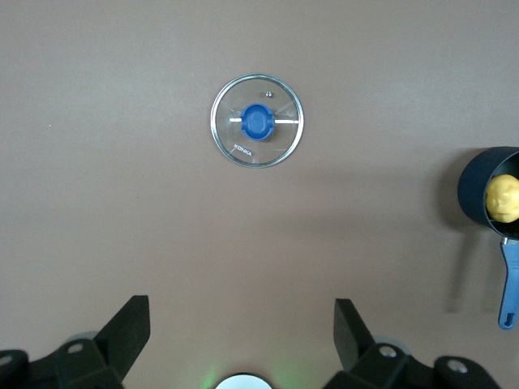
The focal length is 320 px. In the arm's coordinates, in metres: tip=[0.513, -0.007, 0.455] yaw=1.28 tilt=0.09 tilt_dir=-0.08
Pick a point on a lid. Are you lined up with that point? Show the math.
Lid: at (256, 113)
Going straight down, the gripper lands at: (252, 189)
Error right in the picture ≈ 0.011 m
Error up in the picture ≈ 0.141 m
Picture right, in the arm's axes = (cos(yaw), sin(yaw)) = (cos(1.28), sin(1.28)) = (0.287, 0.958)
Picture up, in the arm's axes = (-sin(yaw), cos(yaw)) = (-0.958, 0.287)
Move = error right × picture right + error up × picture up = 0.011 × (0.287, 0.958) + 0.141 × (-0.958, 0.287) = (-0.132, 0.051) m
Target = tip + move = (0.513, -0.007) + (-0.132, 0.051) = (0.381, 0.044) m
Length of the move = √((-0.132)² + 0.051²) = 0.142 m
Lined up (within 0.02 m)? 0.142 ≥ 0.02, so no
